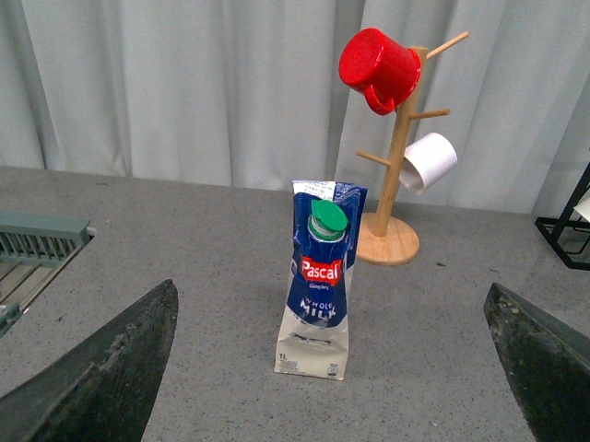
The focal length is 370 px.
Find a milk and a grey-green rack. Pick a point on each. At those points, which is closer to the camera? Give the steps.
Milk: at (318, 312), depth ≈ 30.7 cm
Grey-green rack: at (36, 239), depth ≈ 60.2 cm
Comparison: 30.7 < 60.2
Closer: milk
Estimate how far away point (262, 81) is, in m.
0.630
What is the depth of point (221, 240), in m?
0.587
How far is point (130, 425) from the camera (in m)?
0.078
